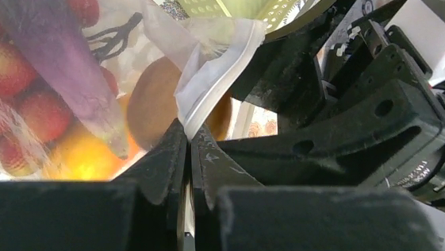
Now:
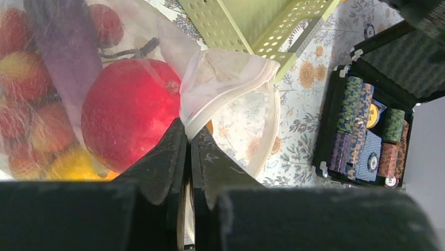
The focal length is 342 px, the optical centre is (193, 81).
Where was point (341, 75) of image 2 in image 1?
[338, 54]
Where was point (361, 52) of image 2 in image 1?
[359, 29]
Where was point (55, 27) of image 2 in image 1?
[22, 25]
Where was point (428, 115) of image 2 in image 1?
hidden
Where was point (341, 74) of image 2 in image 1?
[338, 52]
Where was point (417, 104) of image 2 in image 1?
hidden
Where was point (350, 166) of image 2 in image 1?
hidden
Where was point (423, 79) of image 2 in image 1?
hidden
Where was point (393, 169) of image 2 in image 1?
hidden
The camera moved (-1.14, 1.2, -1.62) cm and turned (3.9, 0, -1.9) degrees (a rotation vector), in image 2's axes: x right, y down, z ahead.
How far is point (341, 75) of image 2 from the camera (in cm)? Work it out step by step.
Match in image 1: (338, 54)
Lens distortion: small
Corrected for the turn = (338, 54) rotated by (-3.9, 0, 1.9) degrees = (338, 82)
Parallax in y = 82 - 75 = 7 px, too small to triangulate
Depth ~ 62.4 cm
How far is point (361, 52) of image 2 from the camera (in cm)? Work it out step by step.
Match in image 1: (359, 29)
Lens distortion: small
Corrected for the turn = (359, 29) rotated by (-3.9, 0, 1.9) degrees = (359, 58)
Parallax in y = 58 - 52 = 6 px, too small to triangulate
Depth ~ 60.5 cm
